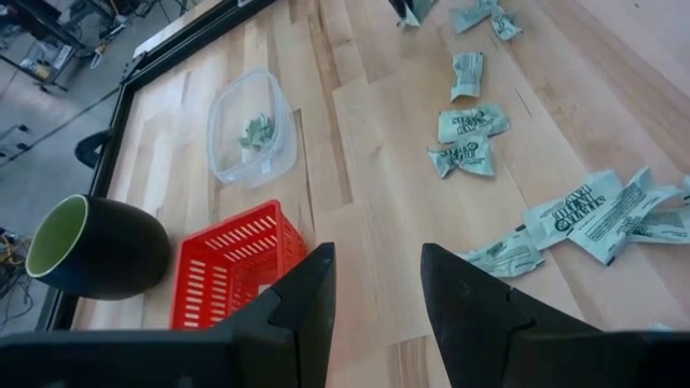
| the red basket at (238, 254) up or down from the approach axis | Down. |
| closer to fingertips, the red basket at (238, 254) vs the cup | The red basket. |
